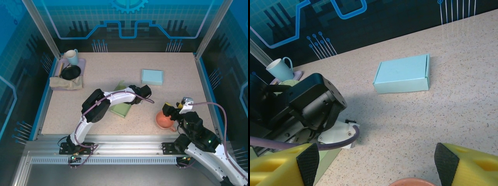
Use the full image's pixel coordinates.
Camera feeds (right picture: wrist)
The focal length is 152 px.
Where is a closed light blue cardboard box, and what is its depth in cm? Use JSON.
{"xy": [402, 73], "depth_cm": 41.7}
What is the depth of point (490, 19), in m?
0.494
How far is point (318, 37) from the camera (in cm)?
72.4
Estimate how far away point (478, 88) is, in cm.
34.5
